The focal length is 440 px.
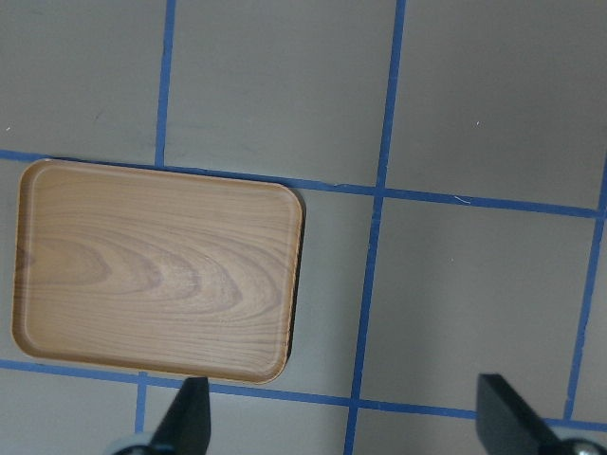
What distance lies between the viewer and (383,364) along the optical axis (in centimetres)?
49.6

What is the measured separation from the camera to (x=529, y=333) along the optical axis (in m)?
0.49

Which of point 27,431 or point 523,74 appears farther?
point 27,431

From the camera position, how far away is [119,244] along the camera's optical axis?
19.14 inches

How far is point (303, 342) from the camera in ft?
1.62

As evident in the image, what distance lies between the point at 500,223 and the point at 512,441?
1.310 feet

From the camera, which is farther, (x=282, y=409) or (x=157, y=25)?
(x=282, y=409)

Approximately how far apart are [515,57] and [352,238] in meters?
0.26

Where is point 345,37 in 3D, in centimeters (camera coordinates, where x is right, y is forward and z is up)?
(3.7, 46.8, 20.1)

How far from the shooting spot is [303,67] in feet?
1.55

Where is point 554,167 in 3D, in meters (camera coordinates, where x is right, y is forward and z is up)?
(0.261, 0.476, 0.065)

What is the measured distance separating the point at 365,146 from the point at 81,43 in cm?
32.3

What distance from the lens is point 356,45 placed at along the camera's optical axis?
46.8cm

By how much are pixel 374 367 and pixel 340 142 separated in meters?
0.25

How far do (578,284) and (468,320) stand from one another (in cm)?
12.6

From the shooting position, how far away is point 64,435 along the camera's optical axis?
0.51m

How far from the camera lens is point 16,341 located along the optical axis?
49.2 centimetres

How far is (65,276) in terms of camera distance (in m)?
0.49

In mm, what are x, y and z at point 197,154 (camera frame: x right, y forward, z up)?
(-122, 481, 80)

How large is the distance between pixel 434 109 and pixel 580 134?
0.16 metres

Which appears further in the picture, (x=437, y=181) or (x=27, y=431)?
(x=27, y=431)
